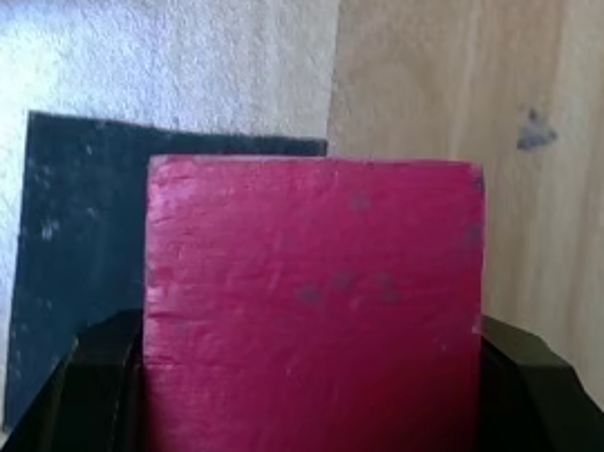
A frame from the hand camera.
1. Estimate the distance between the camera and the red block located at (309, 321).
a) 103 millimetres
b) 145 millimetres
a)
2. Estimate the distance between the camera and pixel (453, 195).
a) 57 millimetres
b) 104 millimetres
b)
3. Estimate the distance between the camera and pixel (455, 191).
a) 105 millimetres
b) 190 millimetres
a)
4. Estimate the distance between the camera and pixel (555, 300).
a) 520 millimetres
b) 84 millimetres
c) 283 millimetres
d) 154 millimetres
d)
